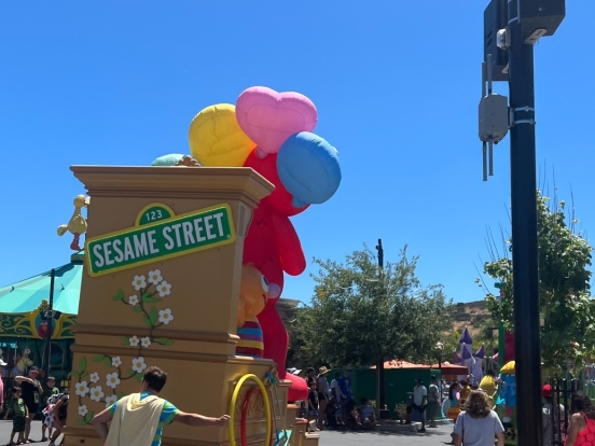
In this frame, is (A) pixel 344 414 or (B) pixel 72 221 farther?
(A) pixel 344 414

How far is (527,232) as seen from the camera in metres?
4.99

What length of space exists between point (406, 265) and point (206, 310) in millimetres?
21792

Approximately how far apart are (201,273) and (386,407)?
73.7ft

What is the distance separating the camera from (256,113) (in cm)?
1017

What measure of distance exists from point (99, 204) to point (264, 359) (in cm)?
275

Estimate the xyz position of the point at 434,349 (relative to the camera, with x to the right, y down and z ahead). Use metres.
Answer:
(5.03, 4.64, 28.86)

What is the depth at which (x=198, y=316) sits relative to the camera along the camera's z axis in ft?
27.0

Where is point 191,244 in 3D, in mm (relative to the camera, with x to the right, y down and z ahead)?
(-1115, 223, 8312)

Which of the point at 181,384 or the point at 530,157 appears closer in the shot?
the point at 530,157

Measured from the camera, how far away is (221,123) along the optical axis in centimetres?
1066

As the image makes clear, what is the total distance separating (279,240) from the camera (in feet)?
34.3

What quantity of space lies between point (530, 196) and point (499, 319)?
33.2 ft

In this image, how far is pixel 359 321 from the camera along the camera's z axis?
2832 centimetres

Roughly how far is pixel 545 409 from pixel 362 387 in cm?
2021

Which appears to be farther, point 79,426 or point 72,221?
point 72,221

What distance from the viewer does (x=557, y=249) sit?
12.9 meters

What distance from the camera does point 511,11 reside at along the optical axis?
5.23 m

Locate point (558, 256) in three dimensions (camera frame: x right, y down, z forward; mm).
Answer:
(4213, 552, 12799)

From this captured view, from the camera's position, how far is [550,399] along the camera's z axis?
10586 mm

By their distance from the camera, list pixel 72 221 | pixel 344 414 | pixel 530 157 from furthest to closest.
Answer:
pixel 344 414 > pixel 72 221 > pixel 530 157

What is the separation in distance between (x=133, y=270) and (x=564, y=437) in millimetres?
5927

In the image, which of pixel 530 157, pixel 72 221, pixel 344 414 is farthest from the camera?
pixel 344 414
